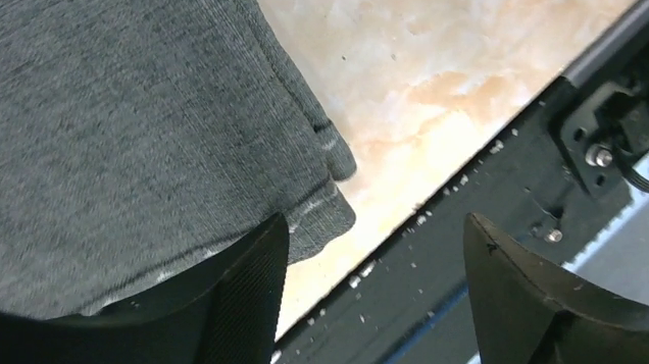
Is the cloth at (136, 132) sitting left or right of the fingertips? left
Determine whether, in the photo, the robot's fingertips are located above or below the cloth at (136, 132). below
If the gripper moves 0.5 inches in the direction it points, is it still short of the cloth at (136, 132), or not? yes
